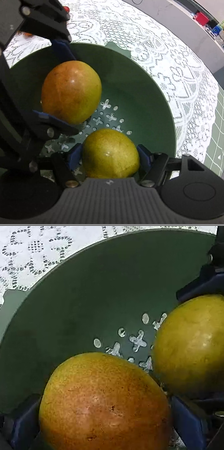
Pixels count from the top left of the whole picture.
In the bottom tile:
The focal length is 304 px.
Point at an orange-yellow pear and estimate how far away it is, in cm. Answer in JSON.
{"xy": [105, 414], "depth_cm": 11.6}
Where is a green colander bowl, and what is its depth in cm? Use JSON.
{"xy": [68, 284], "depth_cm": 17.5}
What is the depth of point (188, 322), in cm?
17.1
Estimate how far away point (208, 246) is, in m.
0.182
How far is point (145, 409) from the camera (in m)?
0.122
